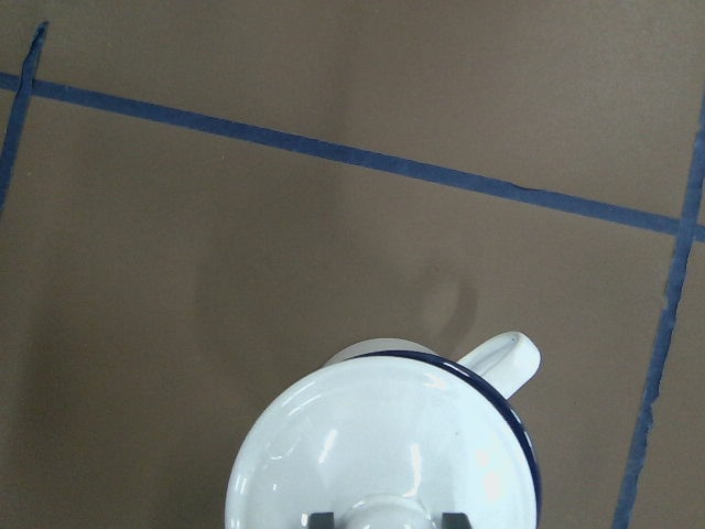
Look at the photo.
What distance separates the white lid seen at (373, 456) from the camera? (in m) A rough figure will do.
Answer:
0.17
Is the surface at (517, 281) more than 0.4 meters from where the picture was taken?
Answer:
No.
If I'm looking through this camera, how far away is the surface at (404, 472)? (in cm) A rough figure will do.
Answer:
17
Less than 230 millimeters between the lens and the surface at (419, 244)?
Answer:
No.
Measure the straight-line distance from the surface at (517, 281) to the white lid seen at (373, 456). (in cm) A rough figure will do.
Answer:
16
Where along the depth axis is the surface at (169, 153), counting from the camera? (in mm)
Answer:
299
